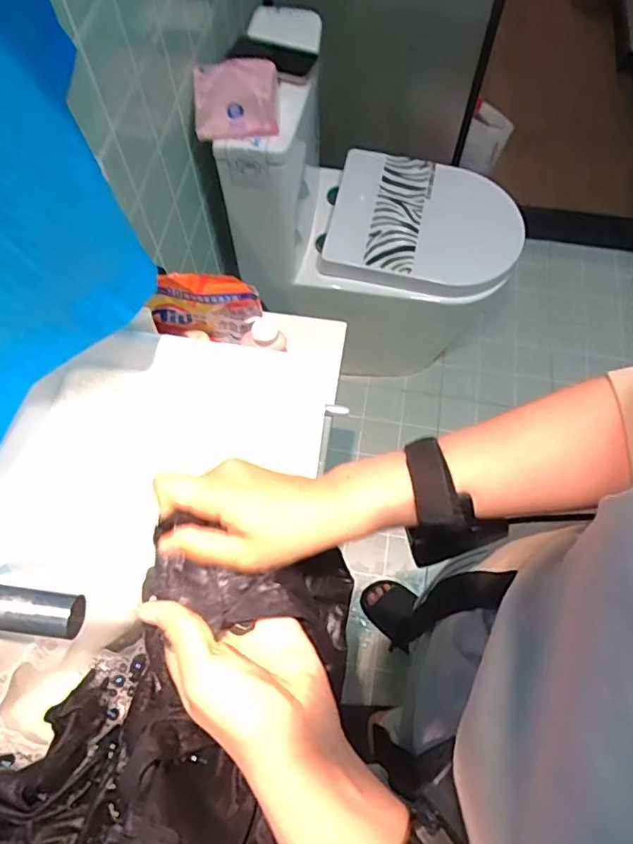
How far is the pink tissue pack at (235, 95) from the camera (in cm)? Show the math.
Edge pixels: (193, 100), (278, 100)
True size ≈ 13.6 cm
Size in the image = 278 - 193 = 85 px
Focal length ≈ 540 px
Depth = focal length · true size / size in the image = 540 · 13.6 / 85 = 86.4 cm
